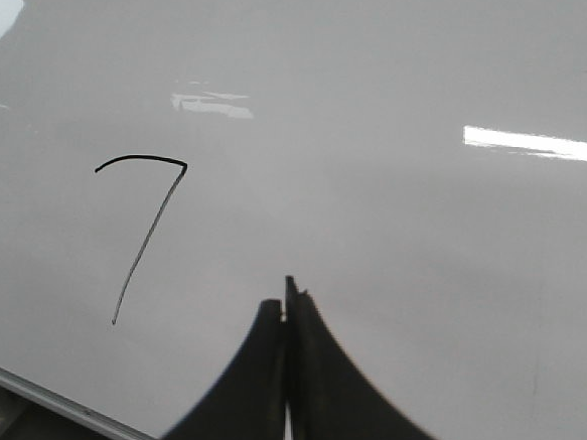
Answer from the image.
- How far away does the surface at [207, 210] sit from the point where this was shot?
- Approximately 16.2in
- Distance of the surface at [24, 9] relative to the surface at [572, 353]?
- Approximately 21.4in
- which is deeper the surface at [333, 370] or the surface at [271, 85]
- The surface at [271, 85]
- More than 6in between the camera and the surface at [572, 353]? True or false?
- True
- What is the depth value of the surface at [115, 50]?
- Approximately 17.2in
- From the camera, how far is the surface at [23, 240]?
- Approximately 19.6in
